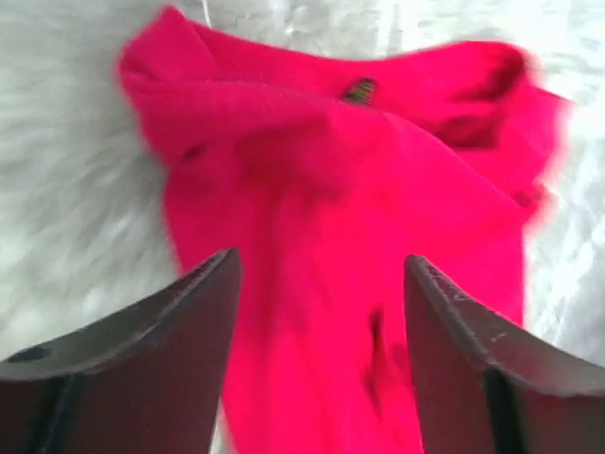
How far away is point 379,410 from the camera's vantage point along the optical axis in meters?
0.267

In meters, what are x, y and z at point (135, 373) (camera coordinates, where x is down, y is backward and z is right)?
(0.023, -0.084, -0.026)

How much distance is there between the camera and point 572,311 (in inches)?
15.10

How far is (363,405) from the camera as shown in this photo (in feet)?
0.859

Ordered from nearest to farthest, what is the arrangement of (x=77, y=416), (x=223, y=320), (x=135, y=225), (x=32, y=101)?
1. (x=77, y=416)
2. (x=223, y=320)
3. (x=32, y=101)
4. (x=135, y=225)

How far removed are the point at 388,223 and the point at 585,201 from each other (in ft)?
0.674

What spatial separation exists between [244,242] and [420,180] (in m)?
0.081

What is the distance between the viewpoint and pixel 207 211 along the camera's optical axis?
21.0 centimetres

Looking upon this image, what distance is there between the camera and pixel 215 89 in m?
0.173

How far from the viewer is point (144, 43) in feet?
0.588

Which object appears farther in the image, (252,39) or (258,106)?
(252,39)

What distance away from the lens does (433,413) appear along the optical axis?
11.0 centimetres

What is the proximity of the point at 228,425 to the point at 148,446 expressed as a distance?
0.542 feet

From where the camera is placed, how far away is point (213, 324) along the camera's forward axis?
5.14 inches

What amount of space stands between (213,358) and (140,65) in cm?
10.5

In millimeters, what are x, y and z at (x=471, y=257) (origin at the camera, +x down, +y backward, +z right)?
(17, -288, 96)

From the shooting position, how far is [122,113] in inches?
7.59

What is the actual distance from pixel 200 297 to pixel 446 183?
149mm

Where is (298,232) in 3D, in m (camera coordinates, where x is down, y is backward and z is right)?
(0.002, -0.221, -0.001)

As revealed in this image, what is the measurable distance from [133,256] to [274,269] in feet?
0.187

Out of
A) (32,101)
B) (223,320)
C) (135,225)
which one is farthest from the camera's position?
(135,225)

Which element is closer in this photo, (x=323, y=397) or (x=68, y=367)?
(x=68, y=367)

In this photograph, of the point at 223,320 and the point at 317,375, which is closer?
the point at 223,320
